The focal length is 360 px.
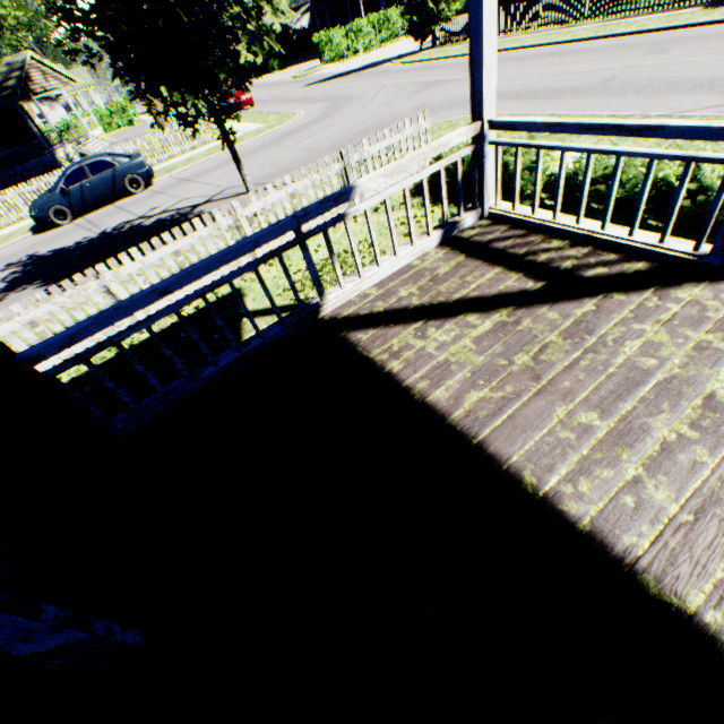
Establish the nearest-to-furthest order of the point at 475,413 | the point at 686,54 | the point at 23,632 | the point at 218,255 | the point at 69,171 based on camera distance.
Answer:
the point at 23,632
the point at 475,413
the point at 218,255
the point at 686,54
the point at 69,171

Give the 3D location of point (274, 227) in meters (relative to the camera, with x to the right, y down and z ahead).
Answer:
(-0.78, -1.19, 3.23)

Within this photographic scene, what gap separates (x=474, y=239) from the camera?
435cm

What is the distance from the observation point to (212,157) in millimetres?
16703

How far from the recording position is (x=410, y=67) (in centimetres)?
2189

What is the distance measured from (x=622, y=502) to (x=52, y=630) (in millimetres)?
2865

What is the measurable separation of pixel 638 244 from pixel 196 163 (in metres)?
18.3

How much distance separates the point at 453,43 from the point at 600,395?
1183 inches

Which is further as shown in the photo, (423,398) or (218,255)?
(218,255)

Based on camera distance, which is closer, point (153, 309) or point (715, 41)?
point (153, 309)

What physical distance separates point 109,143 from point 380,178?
39.8 metres

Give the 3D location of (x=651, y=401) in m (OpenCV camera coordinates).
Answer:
(1.91, 0.26, 2.39)

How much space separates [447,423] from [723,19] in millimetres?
18870

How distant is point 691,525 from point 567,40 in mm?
21550

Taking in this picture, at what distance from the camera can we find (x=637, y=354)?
267cm

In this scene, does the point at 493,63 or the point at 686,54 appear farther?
the point at 686,54

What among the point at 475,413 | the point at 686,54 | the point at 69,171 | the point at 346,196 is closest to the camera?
the point at 475,413

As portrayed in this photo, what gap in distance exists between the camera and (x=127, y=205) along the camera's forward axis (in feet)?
46.9

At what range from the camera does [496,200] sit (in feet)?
14.6

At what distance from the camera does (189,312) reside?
686 cm

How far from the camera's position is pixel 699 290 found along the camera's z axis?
2959 millimetres

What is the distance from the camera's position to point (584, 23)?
17.6 m

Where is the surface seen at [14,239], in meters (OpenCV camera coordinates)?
(-13.84, -4.88, 14.40)
